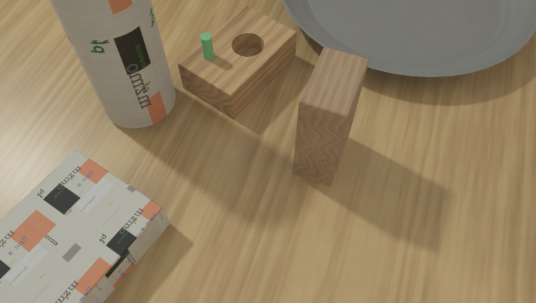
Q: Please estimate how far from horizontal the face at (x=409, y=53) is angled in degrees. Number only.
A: 0
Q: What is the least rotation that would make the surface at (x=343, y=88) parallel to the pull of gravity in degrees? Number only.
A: 90
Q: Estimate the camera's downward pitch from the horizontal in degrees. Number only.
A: 58
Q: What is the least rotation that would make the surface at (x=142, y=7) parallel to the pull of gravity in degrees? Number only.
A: 0
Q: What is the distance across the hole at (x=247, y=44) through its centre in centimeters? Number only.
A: 2.4
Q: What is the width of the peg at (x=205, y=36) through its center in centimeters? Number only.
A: 0.8
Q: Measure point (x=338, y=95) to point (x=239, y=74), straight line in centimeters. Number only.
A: 10.0
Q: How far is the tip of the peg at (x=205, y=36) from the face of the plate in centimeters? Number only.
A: 1.9
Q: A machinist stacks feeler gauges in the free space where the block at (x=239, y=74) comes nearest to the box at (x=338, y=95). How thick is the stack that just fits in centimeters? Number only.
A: 4.9
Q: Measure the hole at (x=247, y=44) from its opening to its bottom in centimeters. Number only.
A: 1.5
